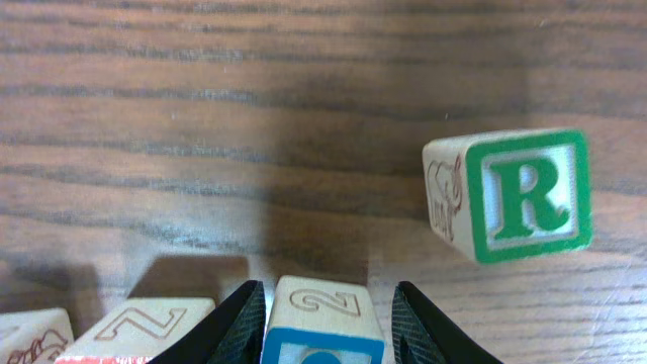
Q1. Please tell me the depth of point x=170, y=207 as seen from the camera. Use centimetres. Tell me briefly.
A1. Approximately 10.4 cm.

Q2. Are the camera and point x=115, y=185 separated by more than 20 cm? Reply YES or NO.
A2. NO.

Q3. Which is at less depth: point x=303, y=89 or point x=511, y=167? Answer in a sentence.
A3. Point x=511, y=167 is closer to the camera.

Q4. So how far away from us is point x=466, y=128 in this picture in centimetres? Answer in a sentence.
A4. It's 10.5 cm away.

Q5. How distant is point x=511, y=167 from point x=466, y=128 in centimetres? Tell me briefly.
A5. Just about 3.2 cm.

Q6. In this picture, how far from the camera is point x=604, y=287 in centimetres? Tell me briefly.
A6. Somewhere near 11.3 cm.

